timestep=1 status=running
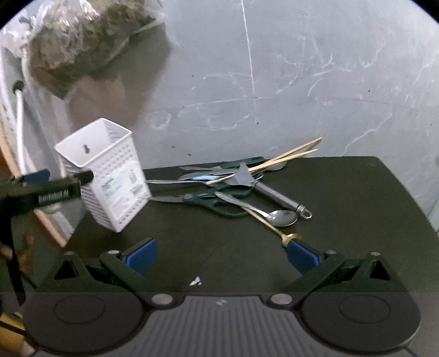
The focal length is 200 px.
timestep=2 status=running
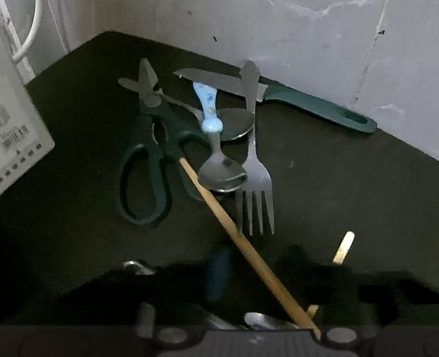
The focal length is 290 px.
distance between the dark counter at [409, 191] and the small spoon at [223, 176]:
143 mm
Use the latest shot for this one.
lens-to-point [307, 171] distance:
205 mm
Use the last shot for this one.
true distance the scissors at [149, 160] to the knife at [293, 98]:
133 mm
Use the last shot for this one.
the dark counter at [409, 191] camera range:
187 mm
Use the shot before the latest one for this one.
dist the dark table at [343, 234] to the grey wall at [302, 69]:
304 mm
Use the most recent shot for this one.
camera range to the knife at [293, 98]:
242 mm
